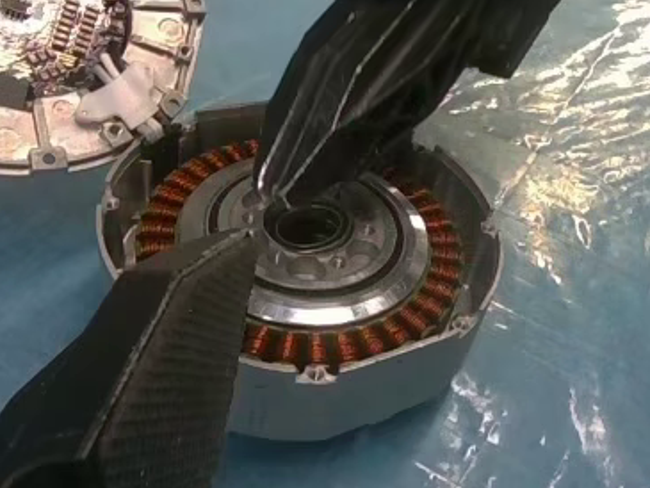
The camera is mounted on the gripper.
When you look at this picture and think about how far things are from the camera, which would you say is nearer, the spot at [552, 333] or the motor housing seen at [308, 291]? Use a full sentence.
Comparing the spot at [552, 333] with the motor housing seen at [308, 291], the nearer to the camera is the motor housing seen at [308, 291].
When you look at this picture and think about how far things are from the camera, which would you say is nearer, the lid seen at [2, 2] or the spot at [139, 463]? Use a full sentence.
Comparing the lid seen at [2, 2] with the spot at [139, 463], the nearer to the camera is the spot at [139, 463].
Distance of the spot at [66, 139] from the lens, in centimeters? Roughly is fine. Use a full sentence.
The depth of the spot at [66, 139] is 17 centimeters.
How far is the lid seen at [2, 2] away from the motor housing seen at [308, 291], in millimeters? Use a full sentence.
The distance of the lid seen at [2, 2] from the motor housing seen at [308, 291] is about 107 millimeters.
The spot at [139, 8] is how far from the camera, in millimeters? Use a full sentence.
Relative to the camera, the spot at [139, 8] sits at a depth of 192 millimeters.
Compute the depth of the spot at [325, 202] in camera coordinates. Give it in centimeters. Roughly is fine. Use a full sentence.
From where the picture was taken, the spot at [325, 202] is about 18 centimeters away.
